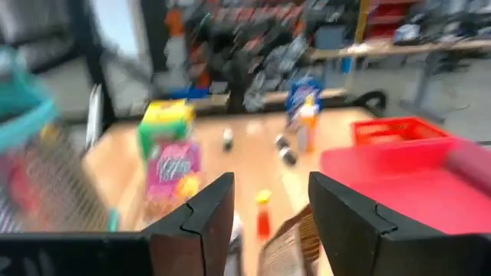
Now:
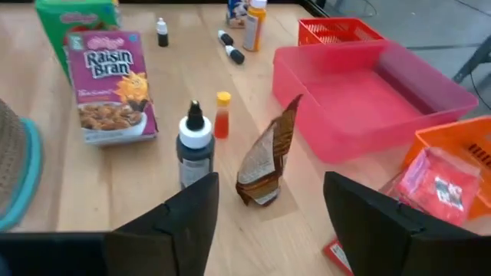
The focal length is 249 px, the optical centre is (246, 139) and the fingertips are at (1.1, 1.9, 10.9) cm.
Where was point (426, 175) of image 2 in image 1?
out of view
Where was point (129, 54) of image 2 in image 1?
[189, 162]
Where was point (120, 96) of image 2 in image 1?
[175, 196]
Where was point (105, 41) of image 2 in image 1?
[174, 152]
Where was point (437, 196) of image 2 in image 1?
out of view
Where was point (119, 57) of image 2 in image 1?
[181, 165]
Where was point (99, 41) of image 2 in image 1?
[169, 153]
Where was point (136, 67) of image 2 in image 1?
[192, 172]
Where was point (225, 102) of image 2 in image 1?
[263, 201]
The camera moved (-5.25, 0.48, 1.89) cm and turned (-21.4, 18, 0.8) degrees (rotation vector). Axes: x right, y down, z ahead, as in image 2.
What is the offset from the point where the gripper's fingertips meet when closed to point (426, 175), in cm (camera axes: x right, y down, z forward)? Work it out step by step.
Match in image 1: out of view, so can't triangulate
Depth ≈ 17.9 cm
Right of the camera ≈ 13.1 cm
Down from the camera ≈ 2.6 cm
Offset = (right, down, depth) - fingertips = (13.1, 2.6, 17.9) - (1.1, 1.9, 10.9) = (12.0, 0.7, 7.0) cm
Would the fingertips close on that exact spot? no
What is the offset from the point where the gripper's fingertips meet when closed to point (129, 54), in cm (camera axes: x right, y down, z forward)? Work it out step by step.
Match in image 1: (189, 162)
Lens distortion: small
Corrected for the turn = (189, 162) rotated by (21.4, -18, -0.8) degrees = (91, 64)
Shift in x = 91 - 129 = -38 px
Pixels from centre = 91 - 246 = -155 px
Depth = (focal length * move right - pixels from centre * move ahead) / shift = (249 * (-5.25) - (-155) * 1.89) / (-38) = (-1307.25 - (-292.95)) / (-38) = -1014.3 / (-38) = 26.7 cm
Right of the camera ≈ -12.8 cm
Down from the camera ≈ -9.3 cm
Offset = (right, down, depth) - fingertips = (-12.8, -9.3, 26.7) - (1.1, 1.9, 10.9) = (-13.9, -11.2, 15.8) cm
Would the fingertips close on that exact spot? no
